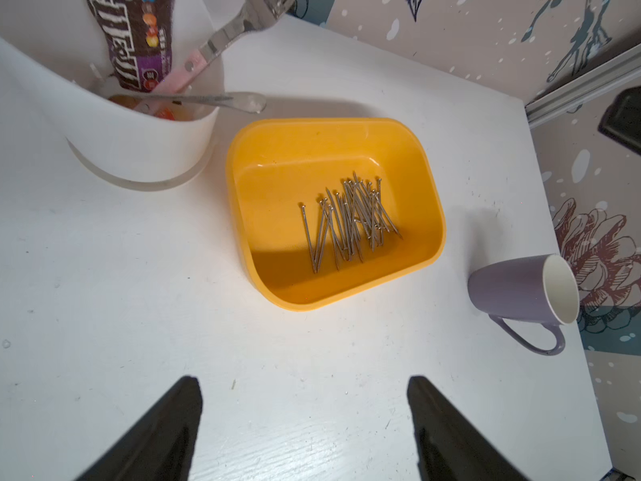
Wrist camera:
**Question:** Estimate the camera's range to the storage box located at <283, 187>. Tell me briefly.
**Answer:** That's 30.8 centimeters.

**Question:** Which one is more in the foreground, the point at <557, 393> or the point at <143, 191>? Tell me briefly.
**Answer:** The nearer one is the point at <143, 191>.

**Question:** Distance of the point at <577, 419> from the lens? Tell me briefly.
**Answer:** I'd say 50.9 centimeters.

**Question:** Please identify which of the point at <383, 76> and the point at <616, 434> is nearest the camera. Tell me briefly.
**Answer:** I'd say the point at <383, 76>.

